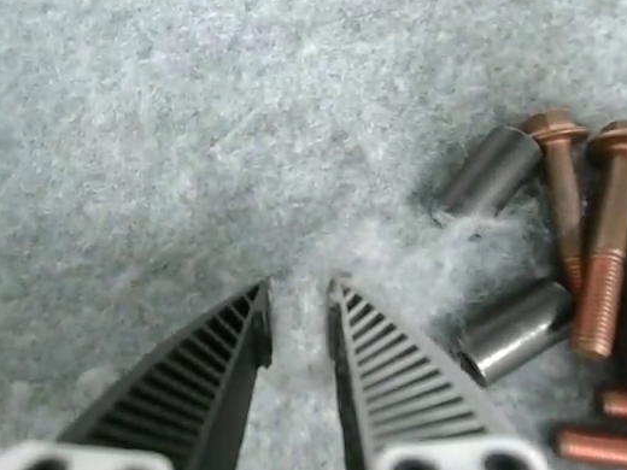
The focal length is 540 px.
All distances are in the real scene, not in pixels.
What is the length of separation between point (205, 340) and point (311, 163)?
0.08 m

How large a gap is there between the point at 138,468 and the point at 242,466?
92mm

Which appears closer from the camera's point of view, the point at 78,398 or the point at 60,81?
the point at 78,398

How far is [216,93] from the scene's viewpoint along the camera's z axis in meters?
0.19

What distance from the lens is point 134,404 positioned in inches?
3.58

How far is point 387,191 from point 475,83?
1.93 inches

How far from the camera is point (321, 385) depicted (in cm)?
16.3

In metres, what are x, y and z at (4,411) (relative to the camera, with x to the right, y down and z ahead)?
(-0.093, 0.053, 0.162)

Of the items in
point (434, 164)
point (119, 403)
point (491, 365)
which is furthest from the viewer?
point (434, 164)

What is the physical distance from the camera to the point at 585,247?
0.527 ft

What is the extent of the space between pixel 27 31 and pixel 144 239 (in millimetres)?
93

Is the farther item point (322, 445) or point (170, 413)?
point (322, 445)

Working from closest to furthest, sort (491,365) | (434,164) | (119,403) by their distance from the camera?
(119,403), (491,365), (434,164)

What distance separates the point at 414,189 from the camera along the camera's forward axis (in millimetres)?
177

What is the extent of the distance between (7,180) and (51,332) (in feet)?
0.18

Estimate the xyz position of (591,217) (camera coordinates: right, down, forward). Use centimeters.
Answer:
(8.1, -0.5, 16.4)

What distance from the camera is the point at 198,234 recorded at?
174 mm

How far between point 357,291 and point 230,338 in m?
0.03

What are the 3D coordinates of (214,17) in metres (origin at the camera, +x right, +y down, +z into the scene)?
(-0.036, -0.079, 0.194)

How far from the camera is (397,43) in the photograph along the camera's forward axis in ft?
0.62

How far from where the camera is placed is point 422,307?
0.17 metres

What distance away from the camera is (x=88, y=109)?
0.19 m

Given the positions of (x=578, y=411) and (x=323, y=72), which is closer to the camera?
(x=578, y=411)
